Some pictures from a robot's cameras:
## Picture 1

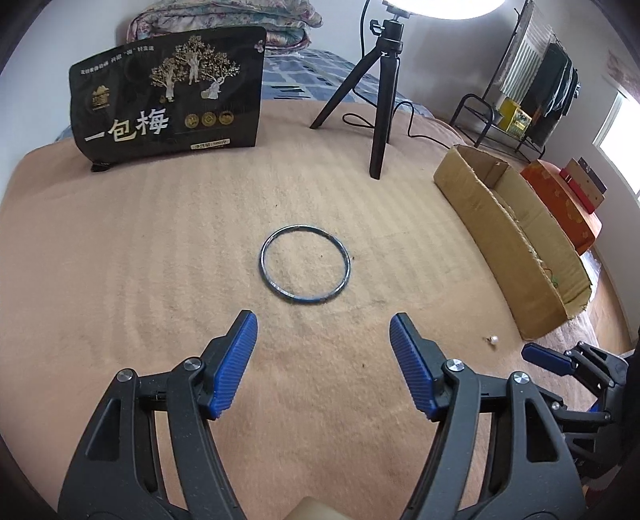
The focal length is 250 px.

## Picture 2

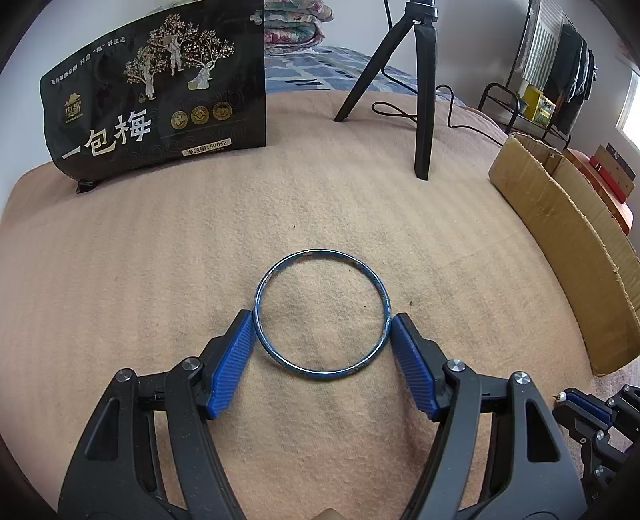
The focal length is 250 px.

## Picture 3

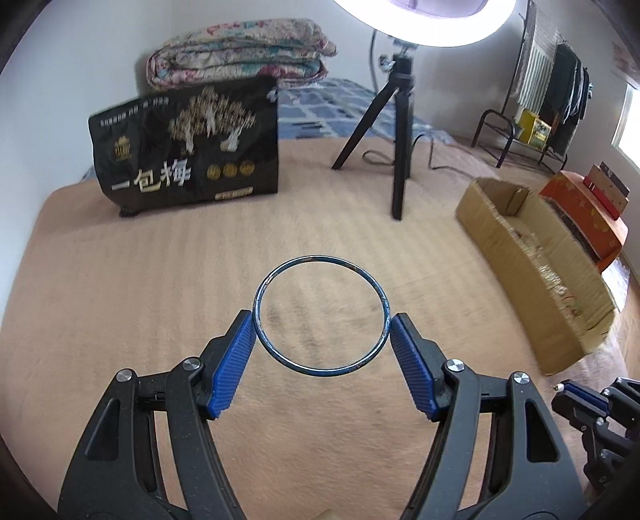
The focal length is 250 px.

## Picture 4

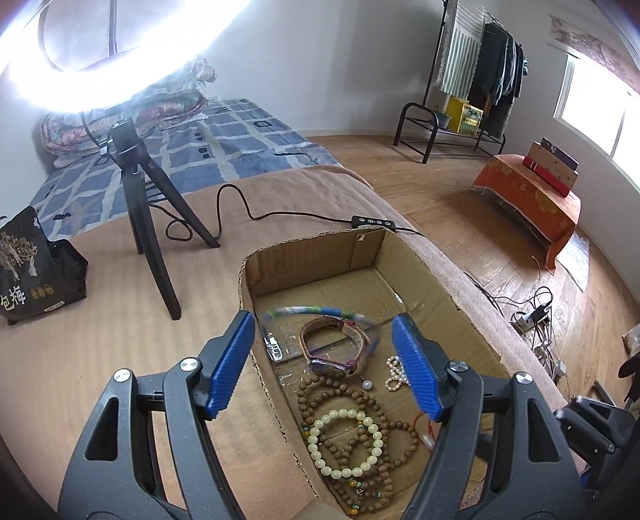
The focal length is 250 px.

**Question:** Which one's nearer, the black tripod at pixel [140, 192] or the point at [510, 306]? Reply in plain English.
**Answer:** the black tripod at pixel [140, 192]

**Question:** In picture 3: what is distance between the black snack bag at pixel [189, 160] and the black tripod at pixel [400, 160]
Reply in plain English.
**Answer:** It comes to 24.7cm.

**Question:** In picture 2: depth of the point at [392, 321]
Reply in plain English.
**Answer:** I'd say 11.5cm.

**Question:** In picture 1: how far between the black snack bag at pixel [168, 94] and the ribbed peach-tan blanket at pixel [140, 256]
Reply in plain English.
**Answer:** About 17.3cm.

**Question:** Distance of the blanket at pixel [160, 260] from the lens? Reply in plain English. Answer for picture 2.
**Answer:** Maybe 12.8cm.

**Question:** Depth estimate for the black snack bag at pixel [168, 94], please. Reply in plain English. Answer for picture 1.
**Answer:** I'd say 18.3cm.

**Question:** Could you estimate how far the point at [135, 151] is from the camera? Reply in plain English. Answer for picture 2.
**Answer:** The point at [135, 151] sits about 16.4cm away.

